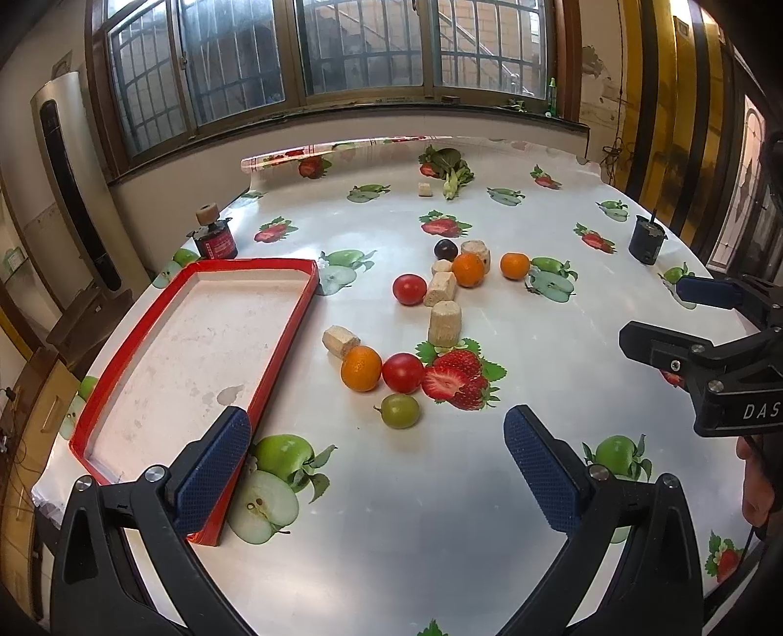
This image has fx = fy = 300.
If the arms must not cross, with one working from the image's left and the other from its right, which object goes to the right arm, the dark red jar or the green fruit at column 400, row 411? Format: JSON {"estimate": "the green fruit"}
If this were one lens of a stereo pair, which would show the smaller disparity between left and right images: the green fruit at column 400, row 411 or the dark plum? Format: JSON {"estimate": "the dark plum"}
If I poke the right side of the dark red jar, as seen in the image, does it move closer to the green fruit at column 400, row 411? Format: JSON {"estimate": "no"}
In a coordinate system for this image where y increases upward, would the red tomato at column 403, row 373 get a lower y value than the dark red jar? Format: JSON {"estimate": "yes"}
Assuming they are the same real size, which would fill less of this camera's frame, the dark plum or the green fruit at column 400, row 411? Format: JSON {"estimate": "the dark plum"}
